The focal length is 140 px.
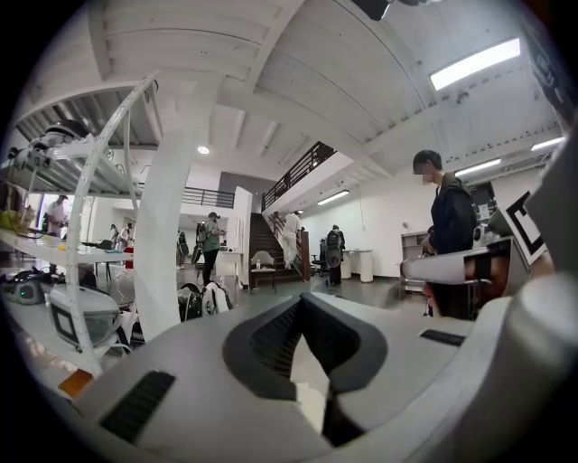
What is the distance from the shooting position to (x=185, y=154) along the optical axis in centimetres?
69.4

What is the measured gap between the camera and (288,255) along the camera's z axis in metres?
3.198

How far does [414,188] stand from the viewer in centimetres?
208.7

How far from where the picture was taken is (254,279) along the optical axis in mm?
2363

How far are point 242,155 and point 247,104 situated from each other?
5481mm

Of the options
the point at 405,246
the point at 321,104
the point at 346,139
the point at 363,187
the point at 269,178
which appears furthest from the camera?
the point at 269,178

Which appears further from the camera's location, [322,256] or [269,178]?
[269,178]

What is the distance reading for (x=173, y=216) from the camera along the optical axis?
683 millimetres

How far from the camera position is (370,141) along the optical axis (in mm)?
1764

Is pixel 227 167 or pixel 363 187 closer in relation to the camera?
pixel 363 187

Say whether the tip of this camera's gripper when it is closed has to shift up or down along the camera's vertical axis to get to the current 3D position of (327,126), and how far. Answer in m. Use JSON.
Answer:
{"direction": "up", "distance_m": 1.383}

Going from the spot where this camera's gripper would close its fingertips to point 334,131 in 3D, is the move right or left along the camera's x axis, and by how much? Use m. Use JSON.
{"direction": "right", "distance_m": 0.548}

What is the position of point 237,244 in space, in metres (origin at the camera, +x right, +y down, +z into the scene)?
(-1.275, 0.386, 2.923)

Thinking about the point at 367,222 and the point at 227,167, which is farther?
the point at 227,167

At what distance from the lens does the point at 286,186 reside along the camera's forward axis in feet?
14.976

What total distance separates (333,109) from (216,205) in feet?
17.820

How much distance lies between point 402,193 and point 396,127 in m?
1.411

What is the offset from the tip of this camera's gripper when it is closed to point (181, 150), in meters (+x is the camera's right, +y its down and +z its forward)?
(-0.720, -0.541, 0.535)

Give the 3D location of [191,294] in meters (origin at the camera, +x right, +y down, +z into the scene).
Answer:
(-0.802, 0.529, 0.862)

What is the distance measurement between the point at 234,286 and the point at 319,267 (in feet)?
7.793

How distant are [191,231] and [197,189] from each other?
1.755 meters

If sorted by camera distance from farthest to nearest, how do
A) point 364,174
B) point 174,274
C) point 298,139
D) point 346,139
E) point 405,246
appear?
point 298,139 → point 364,174 → point 405,246 → point 346,139 → point 174,274

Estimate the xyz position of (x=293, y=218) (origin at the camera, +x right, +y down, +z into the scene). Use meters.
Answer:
(0.011, -0.235, 3.465)

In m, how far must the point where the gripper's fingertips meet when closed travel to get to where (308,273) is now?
3.116

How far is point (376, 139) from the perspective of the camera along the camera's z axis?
1.683 metres

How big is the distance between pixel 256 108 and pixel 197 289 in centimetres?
197.8

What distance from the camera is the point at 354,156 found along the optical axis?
6.349ft
